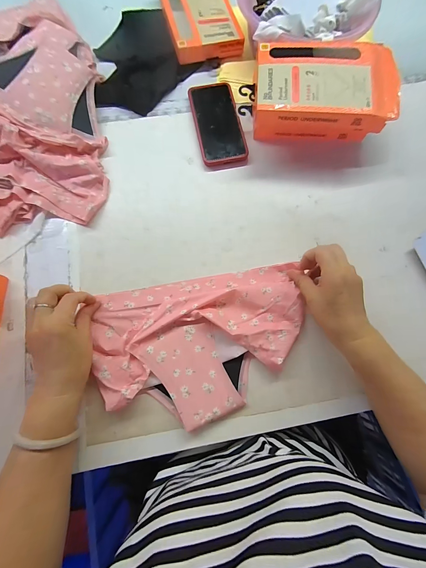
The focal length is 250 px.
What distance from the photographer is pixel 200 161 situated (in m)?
0.434

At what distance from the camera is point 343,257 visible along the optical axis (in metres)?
0.327

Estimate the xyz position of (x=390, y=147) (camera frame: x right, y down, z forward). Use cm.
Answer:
(32.9, -25.3, 46.2)

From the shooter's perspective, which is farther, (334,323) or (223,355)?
(223,355)

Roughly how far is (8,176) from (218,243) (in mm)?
347

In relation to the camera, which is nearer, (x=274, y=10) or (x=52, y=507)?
(x=52, y=507)

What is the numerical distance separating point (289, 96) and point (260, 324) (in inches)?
13.44

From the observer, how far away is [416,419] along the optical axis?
26.9 cm

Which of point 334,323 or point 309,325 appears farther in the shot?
point 309,325

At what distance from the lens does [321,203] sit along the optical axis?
16.59 inches

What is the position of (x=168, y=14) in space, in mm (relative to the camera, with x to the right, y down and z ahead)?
(-85, -513, 476)

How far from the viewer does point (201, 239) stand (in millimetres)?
397

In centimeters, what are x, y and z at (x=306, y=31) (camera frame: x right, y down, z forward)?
(15.8, -42.5, 42.0)

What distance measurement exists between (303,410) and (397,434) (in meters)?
0.106

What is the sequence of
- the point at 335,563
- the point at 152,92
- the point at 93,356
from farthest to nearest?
the point at 152,92 > the point at 93,356 > the point at 335,563

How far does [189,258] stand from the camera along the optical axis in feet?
1.290

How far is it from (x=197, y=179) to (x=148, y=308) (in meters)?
0.233

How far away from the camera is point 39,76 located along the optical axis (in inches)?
15.69

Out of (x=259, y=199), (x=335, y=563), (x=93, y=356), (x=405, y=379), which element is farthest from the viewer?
(x=259, y=199)

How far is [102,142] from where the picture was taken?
428 mm

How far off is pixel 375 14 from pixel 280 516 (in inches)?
27.69

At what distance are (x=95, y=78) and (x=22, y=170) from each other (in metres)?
0.212

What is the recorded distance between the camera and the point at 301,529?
19.2 centimetres
